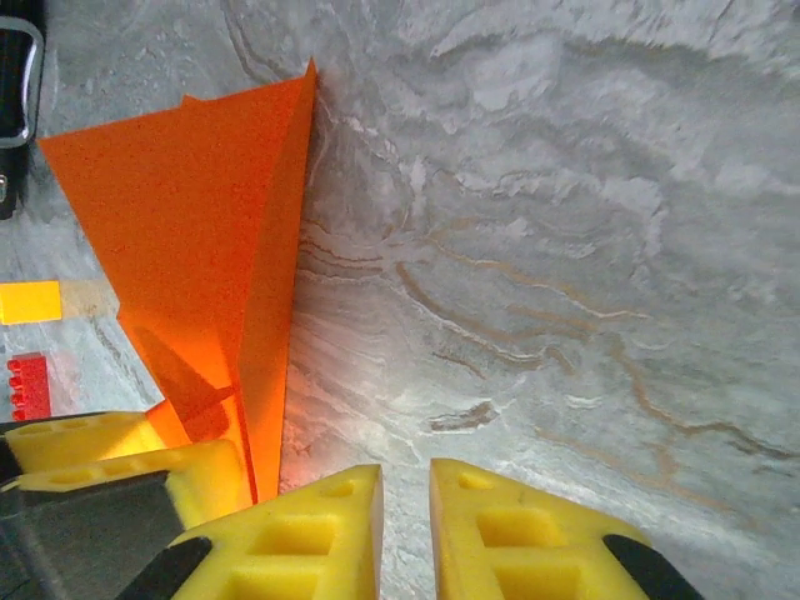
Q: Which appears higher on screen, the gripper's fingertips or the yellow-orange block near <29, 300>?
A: the yellow-orange block near <29, 300>
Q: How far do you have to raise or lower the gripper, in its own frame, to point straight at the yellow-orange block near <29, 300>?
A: down: 9.0 cm
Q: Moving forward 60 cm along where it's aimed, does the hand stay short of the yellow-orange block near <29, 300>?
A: no
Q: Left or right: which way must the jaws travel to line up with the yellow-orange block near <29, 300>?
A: left
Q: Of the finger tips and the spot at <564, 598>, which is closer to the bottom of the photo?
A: the spot at <564, 598>
